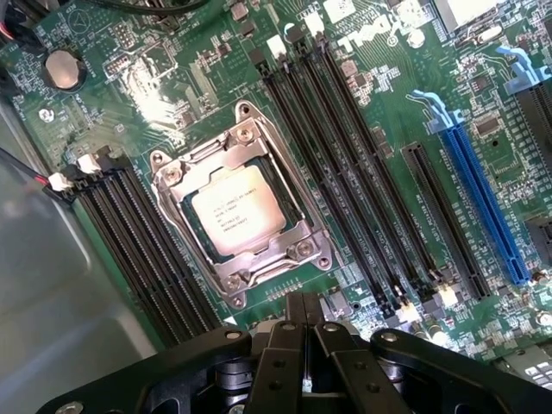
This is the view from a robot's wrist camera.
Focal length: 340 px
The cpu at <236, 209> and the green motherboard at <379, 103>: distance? 9.4 cm
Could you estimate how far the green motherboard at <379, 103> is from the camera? 17.7 cm
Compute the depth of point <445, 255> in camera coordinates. 18.6 cm
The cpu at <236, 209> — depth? 18.5 cm
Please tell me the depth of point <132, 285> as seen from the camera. 20.4 cm
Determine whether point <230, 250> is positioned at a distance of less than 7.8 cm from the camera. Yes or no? No
